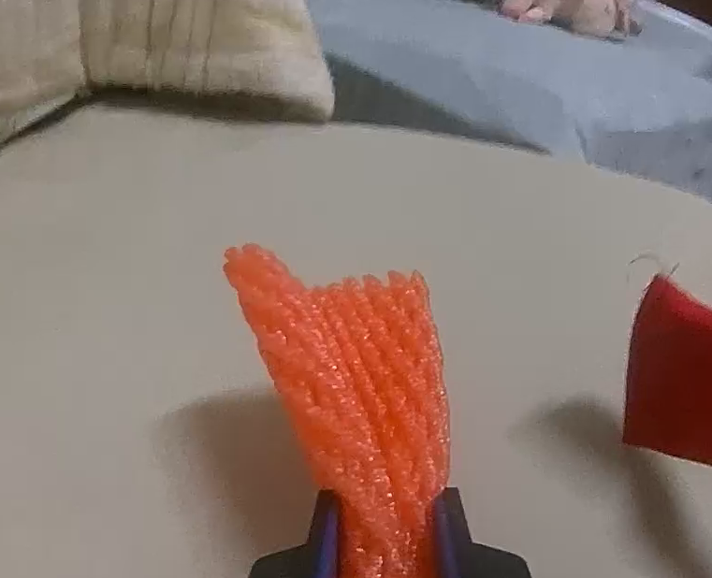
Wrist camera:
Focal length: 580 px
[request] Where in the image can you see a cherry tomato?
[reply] There isn't a cherry tomato in this view.
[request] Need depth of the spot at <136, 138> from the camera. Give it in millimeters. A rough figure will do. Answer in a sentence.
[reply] I'd say 359 millimetres.
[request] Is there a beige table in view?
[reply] Yes.
